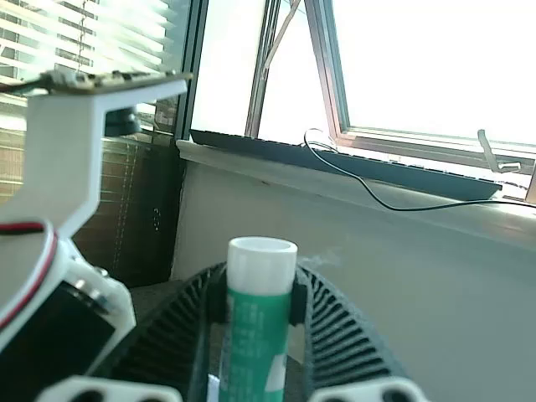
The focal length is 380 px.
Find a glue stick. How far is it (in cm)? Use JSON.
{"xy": [255, 353], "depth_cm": 11.5}
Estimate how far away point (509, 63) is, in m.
0.688
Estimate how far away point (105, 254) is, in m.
0.667
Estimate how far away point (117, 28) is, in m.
0.606
